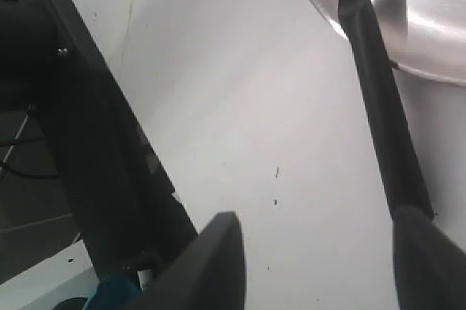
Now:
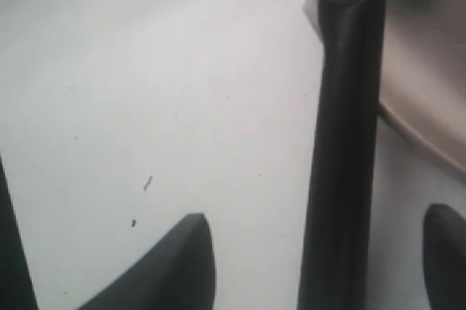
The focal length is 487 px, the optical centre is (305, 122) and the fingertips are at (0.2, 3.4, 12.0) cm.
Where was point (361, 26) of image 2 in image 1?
[366, 21]
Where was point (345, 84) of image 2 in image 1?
[367, 52]
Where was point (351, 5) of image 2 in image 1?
[355, 13]
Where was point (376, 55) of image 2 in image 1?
[380, 34]
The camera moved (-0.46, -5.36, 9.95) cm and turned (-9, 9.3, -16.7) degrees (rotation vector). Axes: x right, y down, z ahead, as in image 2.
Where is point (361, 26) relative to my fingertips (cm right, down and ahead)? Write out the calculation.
In image 1: (366, 21)
Lens distortion: small
Without the rotation = (366, 21) rotated by (9, -9.3, 16.7) degrees = (327, -48)
Parallax in y = -48 - 26 = -74 px
Pixels from centre = -48 - 122 = -170 px
Depth = (focal length * move down - pixels from centre * move ahead) / parallax = (487 * (-5.36) - (-170) * 9.95) / (-74) = (-2610.32 - (-1691.5)) / (-74) = -918.82 / (-74) = 12.4 cm
Right of the camera = (x - centre x) * depth / focal length = (361 - 305) * 12.4 / 487 = 1.4 cm
Down from the camera = (y - centre y) * depth / focal length = (26 - 122) * 12.4 / 487 = -2.4 cm
From the fingertips = (right, down, depth) - fingertips = (1.4, -2.4, 12.4) - (0.2, 3.4, 12.0) = (1.2, -5.8, 0.4) cm
Between the fingers? no
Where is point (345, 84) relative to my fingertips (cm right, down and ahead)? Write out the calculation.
In image 1: (367, 52)
Lens distortion: small
Without the rotation = (367, 52) rotated by (9, -9.3, 16.7) degrees = (318, -16)
Parallax in y = -16 - 84 = -100 px
Pixels from centre = -16 - 122 = -138 px
Depth = (focal length * move down - pixels from centre * move ahead) / parallax = (487 * (-5.36) - (-138) * 9.95) / (-100) = (-2610.32 - (-1373.1)) / (-100) = -1237.22 / (-100) = 12.4 cm
Right of the camera = (x - centre x) * depth / focal length = (345 - 305) * 12.4 / 487 = 1.0 cm
Down from the camera = (y - centre y) * depth / focal length = (84 - 122) * 12.4 / 487 = -1.0 cm
From the fingertips = (right, down, depth) - fingertips = (1.0, -1.0, 12.4) - (0.2, 3.4, 12.0) = (0.8, -4.4, 0.4) cm
Between the fingers? no
